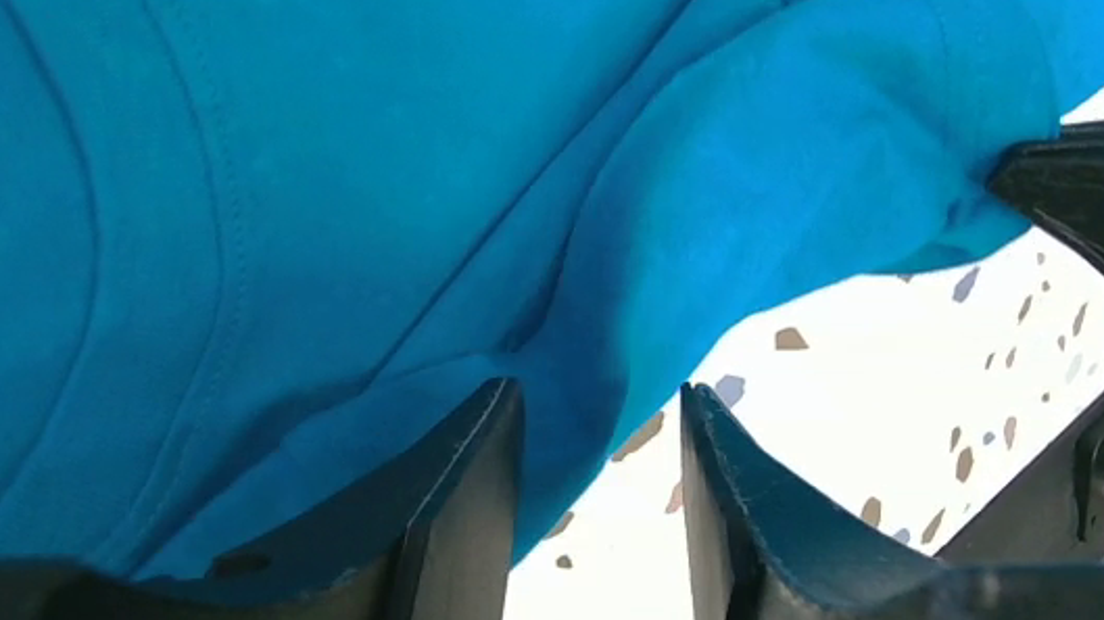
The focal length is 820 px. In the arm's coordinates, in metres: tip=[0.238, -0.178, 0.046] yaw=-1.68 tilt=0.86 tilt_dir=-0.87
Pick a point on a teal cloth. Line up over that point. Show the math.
Teal cloth: at (395, 80)
Where the gripper would land: (503, 340)
Offset right in the picture ≈ -0.018 m
Offset up in the picture ≈ 0.054 m
Picture right, in the arm's axes = (cos(yaw), sin(yaw)) = (cos(-1.68), sin(-1.68)) = (-0.109, -0.994)
Picture up, in the arm's axes = (-sin(yaw), cos(yaw)) = (0.994, -0.109)
Move = offset right × picture right + offset up × picture up = -0.018 × (-0.109, -0.994) + 0.054 × (0.994, -0.109) = (0.056, 0.012) m
Target = tip + move = (0.238, -0.178) + (0.056, 0.012) = (0.294, -0.166) m
Length of the move = √(0.056² + 0.012²) = 0.057 m
Already lined up (within 0.02 m)? 0.057 ≥ 0.02, so no
